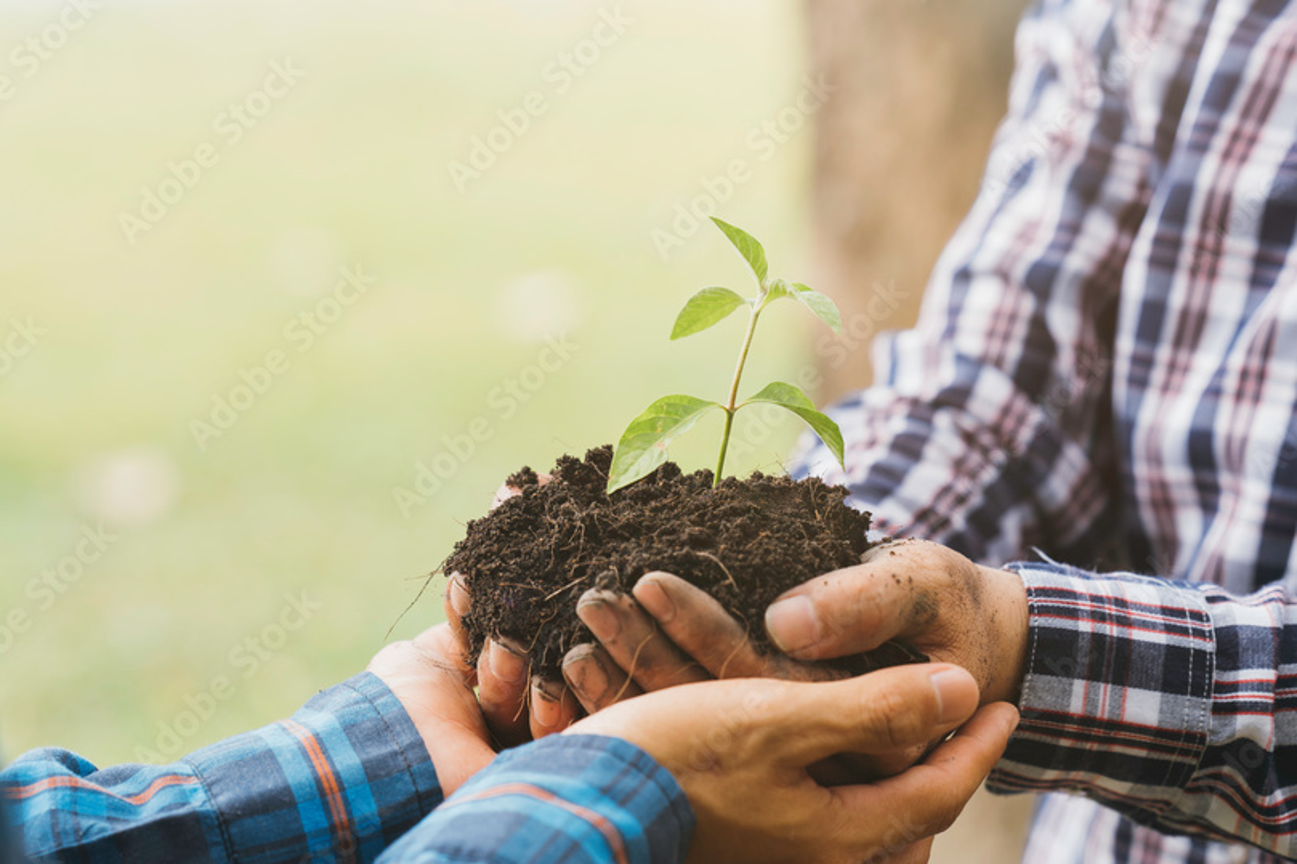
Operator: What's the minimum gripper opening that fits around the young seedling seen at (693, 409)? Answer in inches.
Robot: 3.2 in.
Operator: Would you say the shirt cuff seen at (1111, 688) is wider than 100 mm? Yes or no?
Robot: No.
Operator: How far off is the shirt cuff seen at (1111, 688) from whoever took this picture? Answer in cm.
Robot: 52.5 cm.
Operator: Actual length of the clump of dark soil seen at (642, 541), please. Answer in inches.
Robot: 6.2 in.
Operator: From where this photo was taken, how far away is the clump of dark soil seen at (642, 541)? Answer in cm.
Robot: 51.7 cm.
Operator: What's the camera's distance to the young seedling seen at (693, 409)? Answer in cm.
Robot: 54.1 cm.
